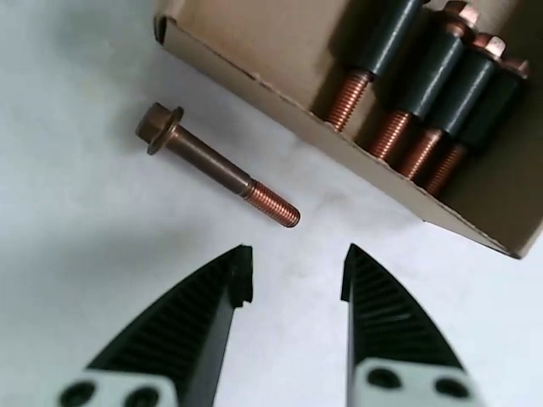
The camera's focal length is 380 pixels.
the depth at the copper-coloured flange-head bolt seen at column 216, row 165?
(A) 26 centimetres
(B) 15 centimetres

B

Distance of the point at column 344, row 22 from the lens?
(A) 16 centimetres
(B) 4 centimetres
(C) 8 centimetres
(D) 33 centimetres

A

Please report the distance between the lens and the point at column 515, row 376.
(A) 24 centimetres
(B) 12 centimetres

A

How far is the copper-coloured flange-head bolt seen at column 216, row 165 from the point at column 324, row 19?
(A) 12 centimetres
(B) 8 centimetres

B

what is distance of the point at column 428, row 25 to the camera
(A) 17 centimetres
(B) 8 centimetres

A

